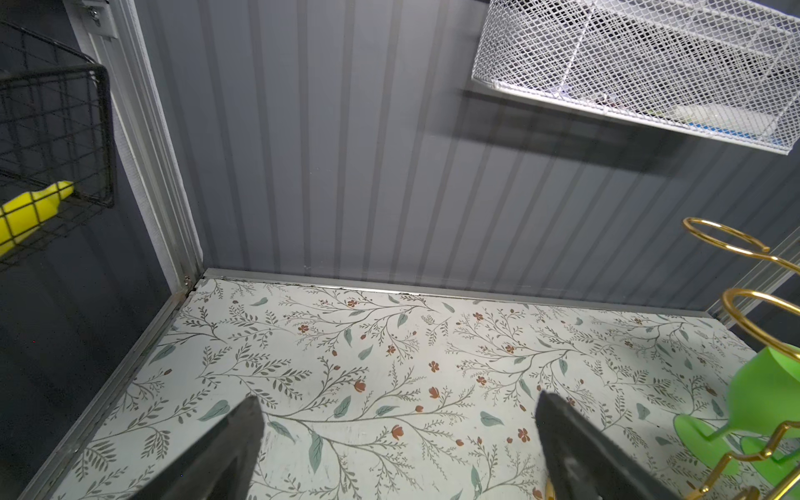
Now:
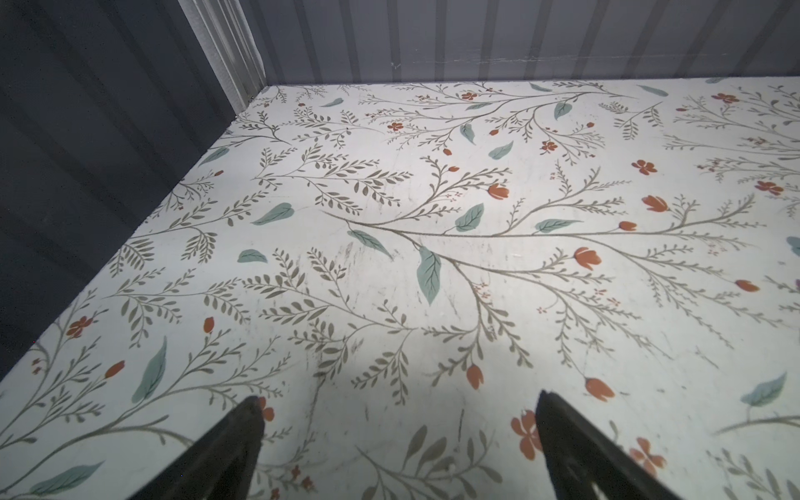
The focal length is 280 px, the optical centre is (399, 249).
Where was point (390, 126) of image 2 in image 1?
[300, 328]
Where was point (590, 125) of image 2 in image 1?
[414, 333]
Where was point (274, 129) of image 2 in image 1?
[213, 327]
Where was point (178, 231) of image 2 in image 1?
[136, 431]
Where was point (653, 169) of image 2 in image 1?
[437, 368]
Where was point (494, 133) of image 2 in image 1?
[363, 337]
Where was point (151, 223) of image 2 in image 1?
[110, 425]
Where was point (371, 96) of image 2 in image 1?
[288, 297]
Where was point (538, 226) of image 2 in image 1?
[377, 412]
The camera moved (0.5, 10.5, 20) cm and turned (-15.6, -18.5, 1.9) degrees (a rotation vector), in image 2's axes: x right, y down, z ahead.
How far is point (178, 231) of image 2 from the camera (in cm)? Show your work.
In image 1: (136, 431)
Lens distortion: small, but non-square pixels can throw off triangulation
Depth by eye ≈ 21.3 cm
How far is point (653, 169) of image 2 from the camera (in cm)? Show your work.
In image 1: (437, 368)
Lens distortion: small, but non-square pixels can throw off triangulation
Depth by eye ≈ 21.3 cm
